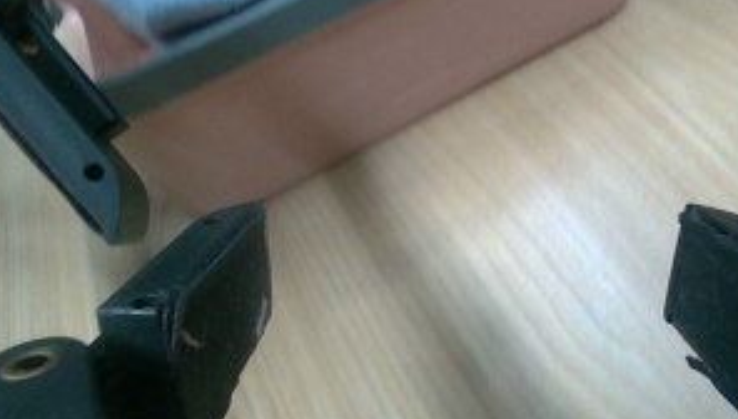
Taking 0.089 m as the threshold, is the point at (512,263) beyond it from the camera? yep
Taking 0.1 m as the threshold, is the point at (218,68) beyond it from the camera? yep
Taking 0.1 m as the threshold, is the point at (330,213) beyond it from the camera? yep
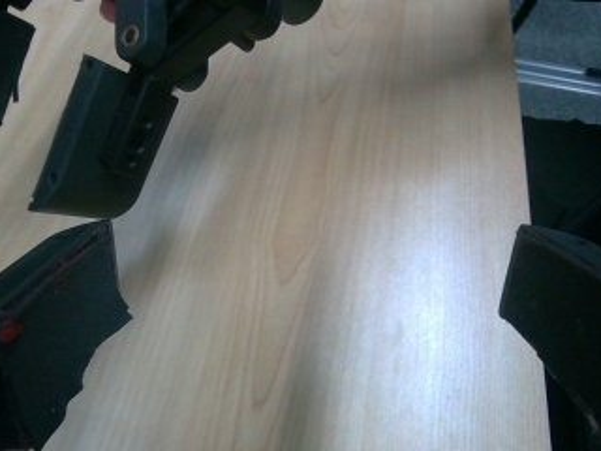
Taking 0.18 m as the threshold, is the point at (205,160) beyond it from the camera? yep
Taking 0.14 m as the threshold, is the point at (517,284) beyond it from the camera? nope
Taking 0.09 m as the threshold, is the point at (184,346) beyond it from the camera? yep
